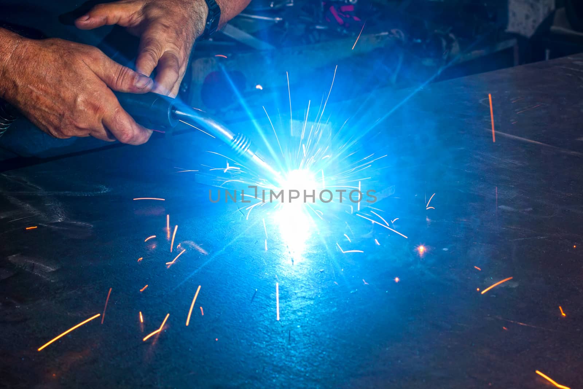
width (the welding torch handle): 4.2 centimetres.
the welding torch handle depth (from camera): 81.5 centimetres.
